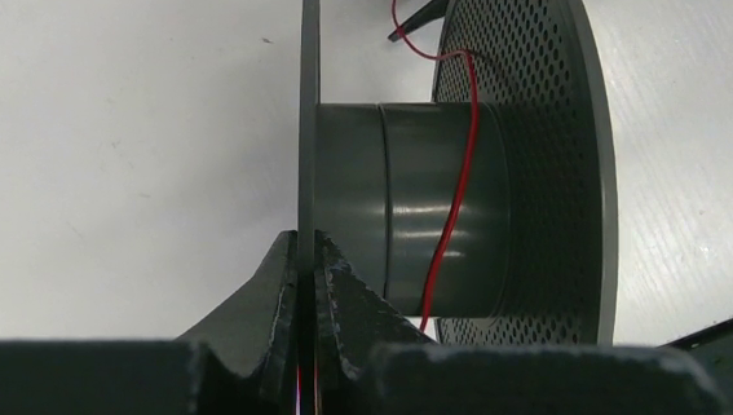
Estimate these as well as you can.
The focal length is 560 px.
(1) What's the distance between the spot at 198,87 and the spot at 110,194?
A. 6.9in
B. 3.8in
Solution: B.
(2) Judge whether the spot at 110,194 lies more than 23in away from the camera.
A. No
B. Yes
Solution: A.
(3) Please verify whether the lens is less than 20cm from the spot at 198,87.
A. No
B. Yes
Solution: A.
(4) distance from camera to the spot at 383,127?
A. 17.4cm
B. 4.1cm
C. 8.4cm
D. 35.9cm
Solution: A.
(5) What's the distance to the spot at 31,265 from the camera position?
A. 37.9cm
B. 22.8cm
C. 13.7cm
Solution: A.
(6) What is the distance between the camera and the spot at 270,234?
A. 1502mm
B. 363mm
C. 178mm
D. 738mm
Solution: B.
